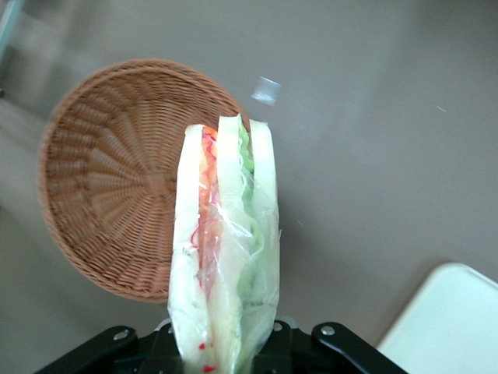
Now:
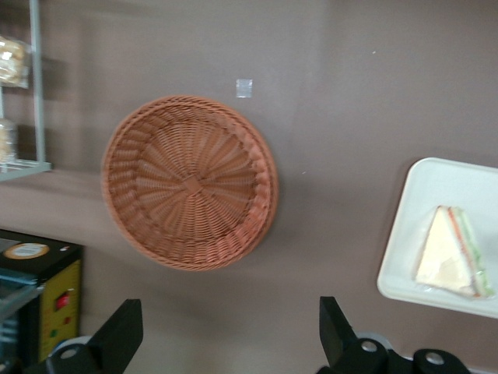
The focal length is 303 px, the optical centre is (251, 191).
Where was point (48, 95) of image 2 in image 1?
[31, 9]
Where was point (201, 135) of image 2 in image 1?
hidden
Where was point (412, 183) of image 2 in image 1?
[431, 290]
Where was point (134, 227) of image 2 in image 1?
[62, 206]
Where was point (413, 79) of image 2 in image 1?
[479, 161]
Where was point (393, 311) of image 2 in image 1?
out of view
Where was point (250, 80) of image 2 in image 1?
[277, 84]
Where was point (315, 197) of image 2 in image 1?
[303, 259]
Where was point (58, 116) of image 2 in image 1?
[34, 39]
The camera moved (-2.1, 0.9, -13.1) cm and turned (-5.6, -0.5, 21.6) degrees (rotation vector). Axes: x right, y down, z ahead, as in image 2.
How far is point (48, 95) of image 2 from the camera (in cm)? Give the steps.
Match in image 1: (31, 9)
Lens distortion: small
With the camera's turn undone = (31, 9) rotated by (5.6, 0.5, -21.6) degrees = (-35, 69)
Parallax in x = -35 - 48 = -83 px
Pixels from centre = -35 - 251 = -286 px
Depth = (focal length × move right - pixels from centre × move ahead) / parallax = (303 × (-2.1) - (-286) × (-13.1)) / (-83) = (-636.3 - 3746.6) / (-83) = -4382.9 / (-83) = 52.8 cm
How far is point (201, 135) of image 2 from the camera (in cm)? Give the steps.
Match in image 1: hidden, so can't triangulate
Depth ≈ 51.8 cm
